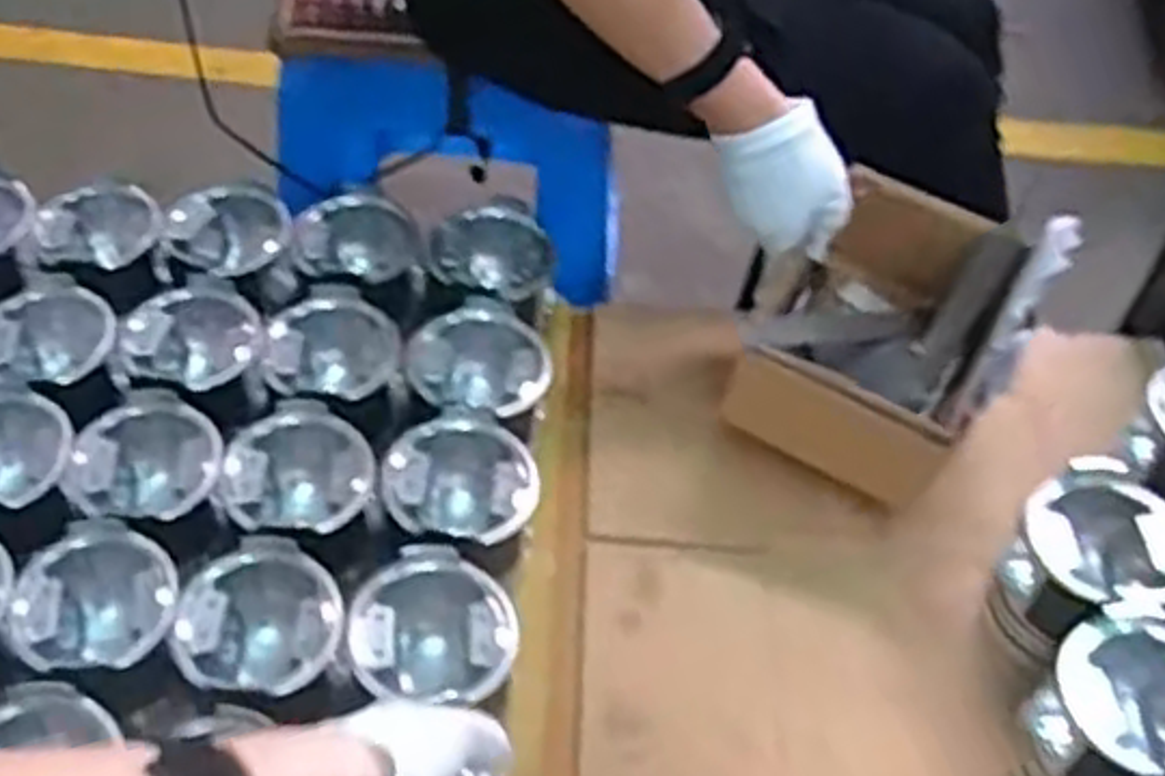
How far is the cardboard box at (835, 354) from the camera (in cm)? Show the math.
Edges: (931, 197), (817, 471)
Real span ≈ 21.4 cm
Span in the image = √((931 − 817)² + (471 − 197)²) = 297 px
Focal length ≈ 1240 px
Distance = focal length × real span / span in the image = 1240 × 21.4 / 297 = 89.3 cm
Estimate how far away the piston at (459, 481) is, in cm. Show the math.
Edges: (380, 481), (540, 481)
Real span ≈ 10.4 cm
Span in the image = 540 − 380 = 160 px
Distance = focal length × real span / span in the image = 1240 × 10.4 / 160 = 80.6 cm
